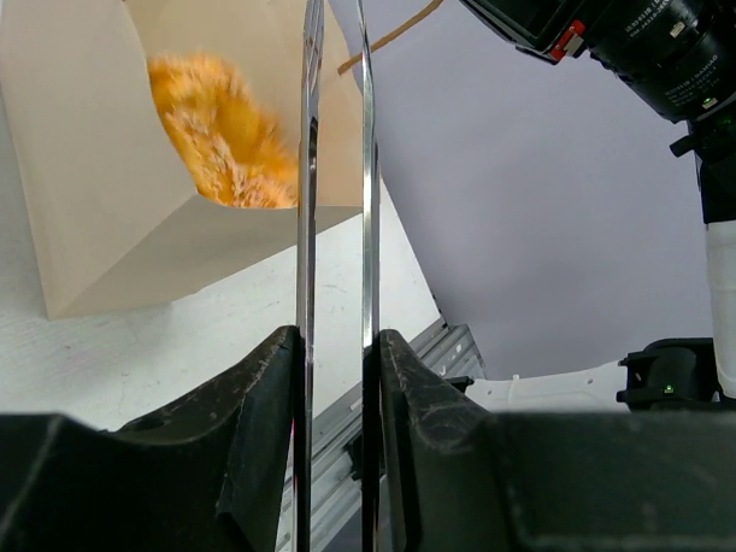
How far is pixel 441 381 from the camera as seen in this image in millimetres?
99

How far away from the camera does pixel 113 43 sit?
0.269m

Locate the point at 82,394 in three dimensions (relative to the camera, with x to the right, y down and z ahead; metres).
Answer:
(-0.259, 0.108, 0.416)

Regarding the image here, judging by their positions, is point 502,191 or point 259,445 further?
point 502,191

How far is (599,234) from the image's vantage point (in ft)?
2.439

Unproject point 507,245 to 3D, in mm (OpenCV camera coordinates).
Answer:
(242, -53, 828)

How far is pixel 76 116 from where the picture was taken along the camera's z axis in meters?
0.317

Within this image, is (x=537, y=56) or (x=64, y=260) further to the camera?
(x=64, y=260)

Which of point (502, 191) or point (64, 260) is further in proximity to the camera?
point (502, 191)

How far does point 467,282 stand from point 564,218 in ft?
0.684

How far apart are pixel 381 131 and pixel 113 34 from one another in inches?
25.82

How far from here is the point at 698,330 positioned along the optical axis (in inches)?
28.00

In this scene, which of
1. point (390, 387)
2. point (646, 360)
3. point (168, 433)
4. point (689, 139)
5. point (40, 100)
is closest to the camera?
point (168, 433)

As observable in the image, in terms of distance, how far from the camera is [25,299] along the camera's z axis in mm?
404

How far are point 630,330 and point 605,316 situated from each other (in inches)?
1.69

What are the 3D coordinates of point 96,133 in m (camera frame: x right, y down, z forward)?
(-0.175, -0.092, 0.300)

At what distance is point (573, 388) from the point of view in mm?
526

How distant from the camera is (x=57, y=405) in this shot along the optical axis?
0.399m

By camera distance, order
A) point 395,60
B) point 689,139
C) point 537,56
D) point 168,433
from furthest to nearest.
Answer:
point 395,60
point 689,139
point 537,56
point 168,433

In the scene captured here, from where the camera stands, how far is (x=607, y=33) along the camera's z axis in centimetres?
26.0

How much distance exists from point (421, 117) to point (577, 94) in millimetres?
255

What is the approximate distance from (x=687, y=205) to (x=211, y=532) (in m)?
0.776

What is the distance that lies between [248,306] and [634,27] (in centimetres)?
46.2
